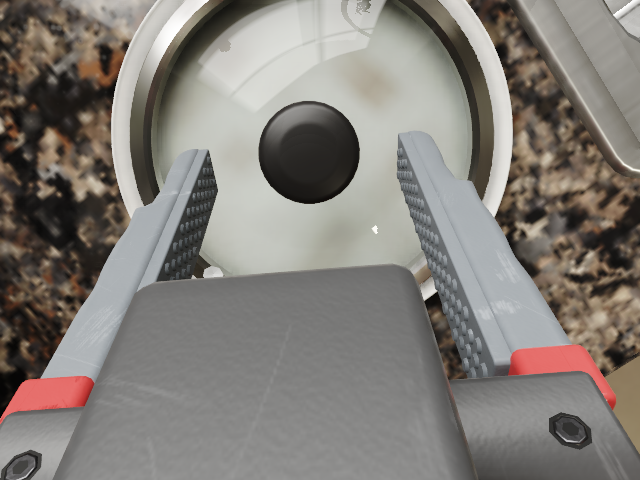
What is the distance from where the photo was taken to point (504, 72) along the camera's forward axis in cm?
24.6

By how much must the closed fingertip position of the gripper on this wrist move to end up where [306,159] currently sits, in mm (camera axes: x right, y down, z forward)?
(0, -4, 20)

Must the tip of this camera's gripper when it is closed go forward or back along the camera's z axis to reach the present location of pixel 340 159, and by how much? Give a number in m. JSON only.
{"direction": "forward", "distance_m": 0.020}

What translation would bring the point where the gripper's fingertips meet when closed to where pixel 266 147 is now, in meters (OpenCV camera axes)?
(-0.016, -0.009, 0.020)

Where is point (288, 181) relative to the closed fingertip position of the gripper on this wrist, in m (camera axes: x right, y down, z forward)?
(-0.007, 0.004, 0.022)

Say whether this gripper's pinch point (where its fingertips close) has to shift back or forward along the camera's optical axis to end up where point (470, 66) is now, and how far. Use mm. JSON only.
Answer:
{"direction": "forward", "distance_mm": 55}

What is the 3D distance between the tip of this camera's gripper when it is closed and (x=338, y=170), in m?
0.03

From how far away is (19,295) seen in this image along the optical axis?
0.900 ft

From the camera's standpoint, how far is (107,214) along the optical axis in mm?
264

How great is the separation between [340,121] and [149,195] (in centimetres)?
10.9

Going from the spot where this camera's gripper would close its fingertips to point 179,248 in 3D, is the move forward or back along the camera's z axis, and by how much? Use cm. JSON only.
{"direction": "back", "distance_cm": 4.4}

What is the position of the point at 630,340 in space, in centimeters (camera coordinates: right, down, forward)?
(18.3, 5.9, 27.8)

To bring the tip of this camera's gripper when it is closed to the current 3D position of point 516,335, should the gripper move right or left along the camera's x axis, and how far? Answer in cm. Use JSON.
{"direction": "right", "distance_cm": 3.9}

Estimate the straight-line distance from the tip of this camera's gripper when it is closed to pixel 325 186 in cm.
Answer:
2.5

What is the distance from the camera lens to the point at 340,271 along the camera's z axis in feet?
0.17

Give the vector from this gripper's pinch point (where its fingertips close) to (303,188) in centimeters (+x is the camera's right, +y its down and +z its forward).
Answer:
(-0.1, 0.7, 2.3)

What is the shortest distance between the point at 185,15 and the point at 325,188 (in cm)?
10.9

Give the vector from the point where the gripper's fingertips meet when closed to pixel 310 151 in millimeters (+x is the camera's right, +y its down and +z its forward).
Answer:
(1, -7, 19)

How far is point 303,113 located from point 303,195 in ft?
0.10

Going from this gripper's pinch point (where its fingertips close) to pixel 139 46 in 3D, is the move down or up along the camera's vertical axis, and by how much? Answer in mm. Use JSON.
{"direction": "up", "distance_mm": 66}
